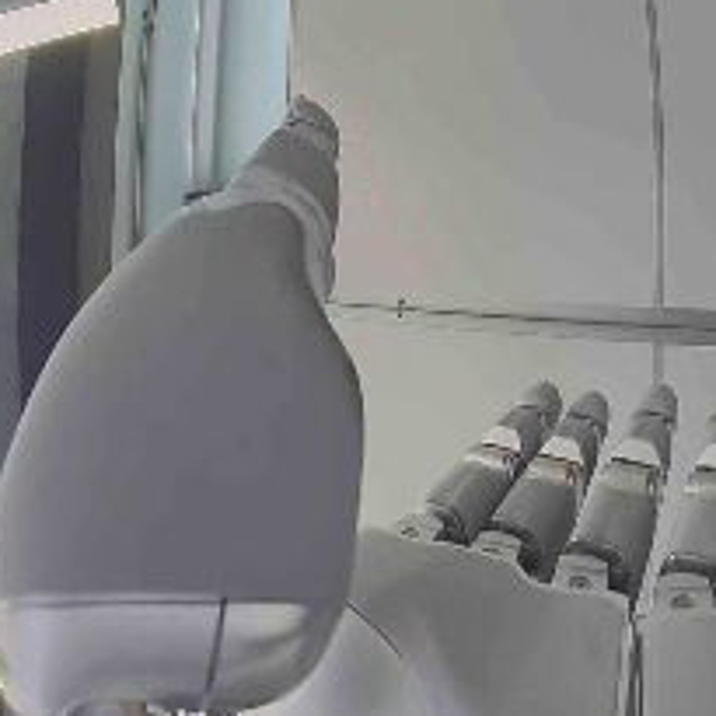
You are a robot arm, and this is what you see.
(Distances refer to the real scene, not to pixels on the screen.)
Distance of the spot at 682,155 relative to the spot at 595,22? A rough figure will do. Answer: 27 centimeters
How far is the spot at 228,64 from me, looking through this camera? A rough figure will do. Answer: 168 centimeters
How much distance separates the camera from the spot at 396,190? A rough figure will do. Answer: 106 centimeters
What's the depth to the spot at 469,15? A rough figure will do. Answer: 89 centimeters
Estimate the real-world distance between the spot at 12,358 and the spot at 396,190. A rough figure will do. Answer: 175 centimeters
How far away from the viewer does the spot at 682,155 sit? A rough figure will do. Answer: 70 centimeters
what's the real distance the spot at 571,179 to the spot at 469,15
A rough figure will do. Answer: 36 centimeters
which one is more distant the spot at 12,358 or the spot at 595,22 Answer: the spot at 12,358
